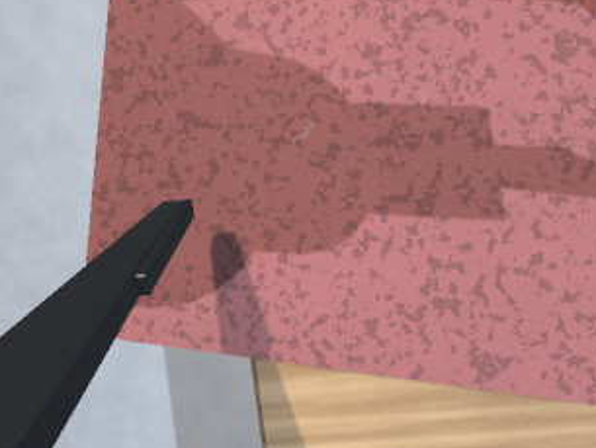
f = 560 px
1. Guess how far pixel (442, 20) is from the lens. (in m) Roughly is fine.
0.13
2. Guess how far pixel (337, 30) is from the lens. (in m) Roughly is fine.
0.13
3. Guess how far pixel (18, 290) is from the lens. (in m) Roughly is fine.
1.19
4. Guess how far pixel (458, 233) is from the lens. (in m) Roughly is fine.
0.14
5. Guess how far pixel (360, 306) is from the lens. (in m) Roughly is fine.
0.14
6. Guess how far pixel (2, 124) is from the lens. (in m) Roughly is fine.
1.14
